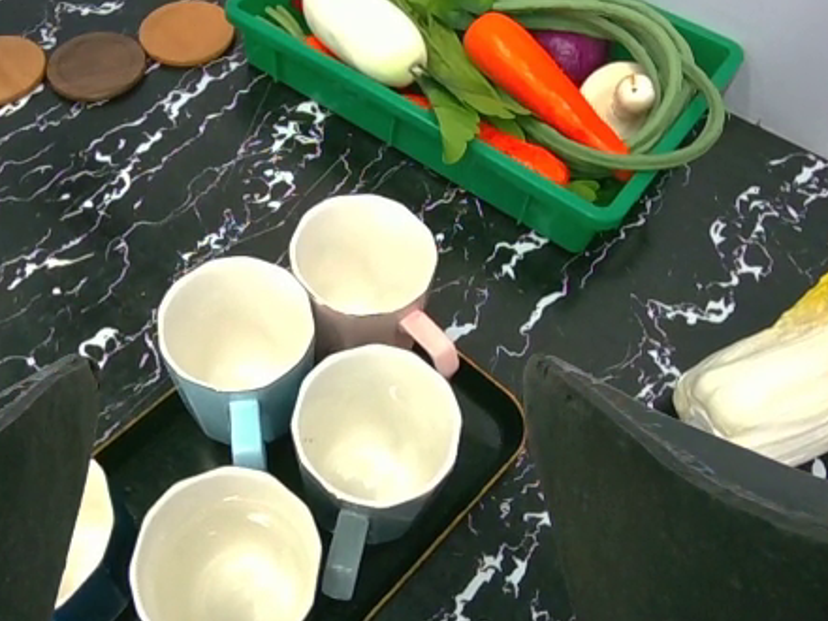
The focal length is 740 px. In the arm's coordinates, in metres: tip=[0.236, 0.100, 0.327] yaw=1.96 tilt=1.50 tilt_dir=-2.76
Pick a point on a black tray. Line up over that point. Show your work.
Black tray: pixel (160, 448)
Where the gripper would land: (313, 606)
Offset right in the picture ≈ -0.096 m
Offset up in the picture ≈ 0.117 m
Picture right, in the arm's axes = (cos(yaw), sin(yaw)) = (cos(1.96), sin(1.96)) = (-0.379, 0.925)
Picture up, in the arm's axes = (-sin(yaw), cos(yaw)) = (-0.925, -0.379)
Move = offset right · picture right + offset up · picture up = -0.096 · (-0.379, 0.925) + 0.117 · (-0.925, -0.379) = (-0.072, -0.133) m
Goal = tip + move = (0.236, 0.100) + (-0.072, -0.133) = (0.164, -0.033) m
Length of the move = √((-0.072)² + (-0.133)²) = 0.151 m
Lined up before moving (within 0.02 m)? 0.151 ≥ 0.02, so no
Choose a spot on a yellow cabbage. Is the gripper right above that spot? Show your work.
Yellow cabbage: pixel (823, 379)
Where the gripper would land: (313, 606)
Offset right in the picture ≈ 0.294 m
Offset up in the picture ≈ 0.128 m
Picture right, in the arm's axes = (cos(yaw), sin(yaw)) = (cos(1.96), sin(1.96)) = (-0.379, 0.925)
Picture up, in the arm's axes = (-sin(yaw), cos(yaw)) = (-0.925, -0.379)
Move = offset right · picture right + offset up · picture up = 0.294 · (-0.379, 0.925) + 0.128 · (-0.925, -0.379) = (-0.230, 0.223) m
Goal = tip + move = (0.236, 0.100) + (-0.230, 0.223) = (0.006, 0.323) m
Length of the move = √((-0.230)² + 0.223²) = 0.320 m
Lined up (within 0.02 m)? 0.320 ≥ 0.02, so no
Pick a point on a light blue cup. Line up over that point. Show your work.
Light blue cup: pixel (236, 320)
Where the gripper would land: (313, 606)
Offset right in the picture ≈ -0.043 m
Offset up in the picture ≈ 0.155 m
Picture right, in the arm's axes = (cos(yaw), sin(yaw)) = (cos(1.96), sin(1.96)) = (-0.379, 0.925)
Picture up, in the arm's axes = (-sin(yaw), cos(yaw)) = (-0.925, -0.379)
Move = offset right · picture right + offset up · picture up = -0.043 · (-0.379, 0.925) + 0.155 · (-0.925, -0.379) = (-0.127, -0.099) m
Goal = tip + move = (0.236, 0.100) + (-0.127, -0.099) = (0.109, 0.001) m
Length of the move = √((-0.127)² + (-0.099)²) = 0.161 m
Lined up before moving (within 0.02 m)? 0.161 ≥ 0.02, so no
